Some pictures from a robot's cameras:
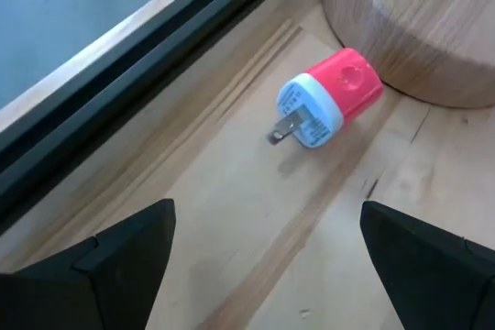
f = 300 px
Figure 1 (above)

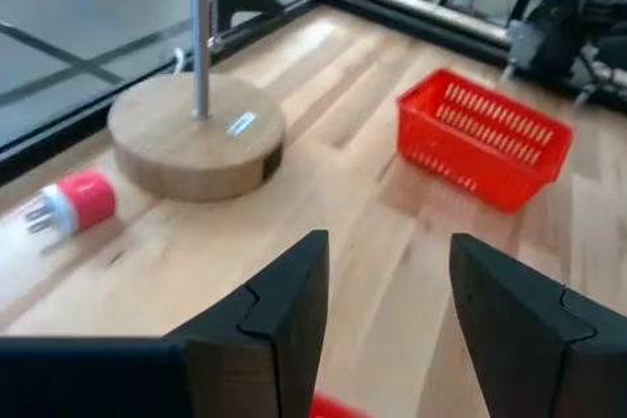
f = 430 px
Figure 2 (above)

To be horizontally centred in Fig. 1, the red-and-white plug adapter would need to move left.
